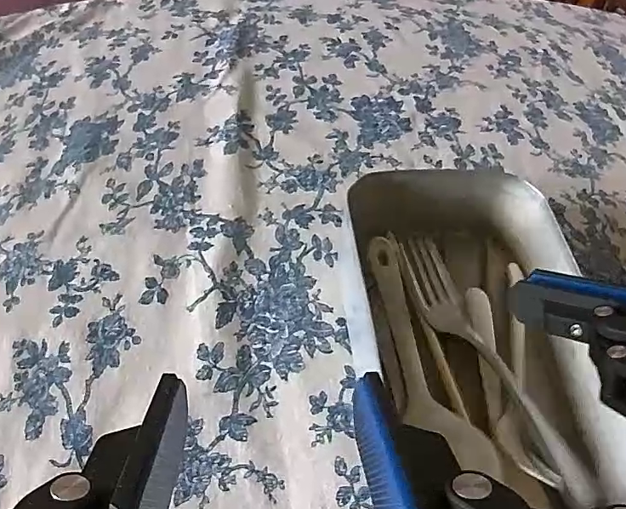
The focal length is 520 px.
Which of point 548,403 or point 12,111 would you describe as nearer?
point 548,403

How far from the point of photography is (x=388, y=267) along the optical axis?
0.304m

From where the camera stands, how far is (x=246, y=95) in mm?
419

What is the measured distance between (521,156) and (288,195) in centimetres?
19.8

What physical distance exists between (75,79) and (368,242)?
1.038 feet

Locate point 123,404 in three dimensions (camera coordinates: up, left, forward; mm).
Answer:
(-77, 96, 248)

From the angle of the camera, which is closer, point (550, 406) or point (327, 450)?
point (327, 450)

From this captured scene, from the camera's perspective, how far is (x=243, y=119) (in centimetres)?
39.7

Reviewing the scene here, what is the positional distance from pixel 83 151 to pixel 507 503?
0.372m

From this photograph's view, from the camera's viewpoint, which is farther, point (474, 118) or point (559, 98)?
point (559, 98)

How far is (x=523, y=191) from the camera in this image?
29.6 cm

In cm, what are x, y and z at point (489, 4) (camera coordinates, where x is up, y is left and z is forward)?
(32.1, -23.3, 59.6)

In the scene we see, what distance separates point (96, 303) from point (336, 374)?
0.467 feet

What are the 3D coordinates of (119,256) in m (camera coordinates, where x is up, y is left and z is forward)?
(-0.001, 0.118, 0.306)

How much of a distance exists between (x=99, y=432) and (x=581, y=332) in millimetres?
222

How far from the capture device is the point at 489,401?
0.257 meters

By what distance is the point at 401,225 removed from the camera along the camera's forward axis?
317 millimetres

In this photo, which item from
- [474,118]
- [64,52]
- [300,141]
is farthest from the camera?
[64,52]

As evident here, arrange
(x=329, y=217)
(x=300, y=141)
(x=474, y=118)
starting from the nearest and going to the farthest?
(x=329, y=217), (x=300, y=141), (x=474, y=118)

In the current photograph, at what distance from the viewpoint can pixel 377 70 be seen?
1.510 ft

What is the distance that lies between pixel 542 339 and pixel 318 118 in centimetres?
23.5

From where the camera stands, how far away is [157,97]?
412 mm

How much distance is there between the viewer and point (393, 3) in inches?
22.11
